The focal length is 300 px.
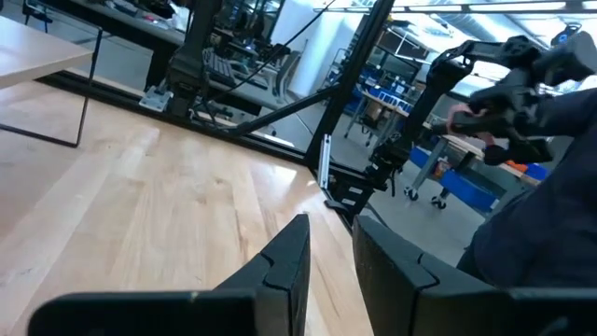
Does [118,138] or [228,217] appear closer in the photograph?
[228,217]

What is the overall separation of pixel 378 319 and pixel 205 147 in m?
0.64

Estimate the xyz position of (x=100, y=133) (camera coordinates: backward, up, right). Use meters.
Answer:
(-0.528, 0.067, -0.354)

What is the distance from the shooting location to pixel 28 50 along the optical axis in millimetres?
309

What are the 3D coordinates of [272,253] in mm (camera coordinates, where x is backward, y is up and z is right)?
(-75, -21, -7)

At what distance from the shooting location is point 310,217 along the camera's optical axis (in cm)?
58.5

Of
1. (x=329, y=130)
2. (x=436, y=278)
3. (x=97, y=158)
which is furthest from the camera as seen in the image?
(x=329, y=130)

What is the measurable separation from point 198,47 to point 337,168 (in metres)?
0.50

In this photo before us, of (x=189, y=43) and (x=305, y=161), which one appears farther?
(x=305, y=161)

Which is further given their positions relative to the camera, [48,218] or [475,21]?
[475,21]

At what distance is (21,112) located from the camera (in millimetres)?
475

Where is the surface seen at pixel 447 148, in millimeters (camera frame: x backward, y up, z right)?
(-4588, 338, 2235)

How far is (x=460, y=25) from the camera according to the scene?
454.1 cm

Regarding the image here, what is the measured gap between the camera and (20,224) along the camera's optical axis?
300 mm

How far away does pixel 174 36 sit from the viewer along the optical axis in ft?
3.08

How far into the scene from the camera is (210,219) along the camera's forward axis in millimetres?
442

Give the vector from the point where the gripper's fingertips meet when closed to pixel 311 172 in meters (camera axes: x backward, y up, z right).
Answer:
(-0.720, 0.016, 0.018)

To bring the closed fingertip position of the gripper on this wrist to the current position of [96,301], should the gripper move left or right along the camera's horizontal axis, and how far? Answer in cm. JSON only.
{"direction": "left", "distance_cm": 3.5}

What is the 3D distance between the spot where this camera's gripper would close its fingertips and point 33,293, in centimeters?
28.3

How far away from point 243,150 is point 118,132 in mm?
278

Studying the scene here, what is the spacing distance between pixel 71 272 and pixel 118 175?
194 millimetres

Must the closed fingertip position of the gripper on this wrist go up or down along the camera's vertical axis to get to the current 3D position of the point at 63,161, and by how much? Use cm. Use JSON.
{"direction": "up", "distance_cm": 3.3}

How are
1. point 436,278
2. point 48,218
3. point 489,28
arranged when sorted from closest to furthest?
point 436,278 < point 48,218 < point 489,28

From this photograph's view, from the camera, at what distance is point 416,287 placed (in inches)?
2.34

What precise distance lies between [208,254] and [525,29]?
5.48 m

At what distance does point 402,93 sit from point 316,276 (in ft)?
16.26

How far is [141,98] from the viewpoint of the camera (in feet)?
2.37
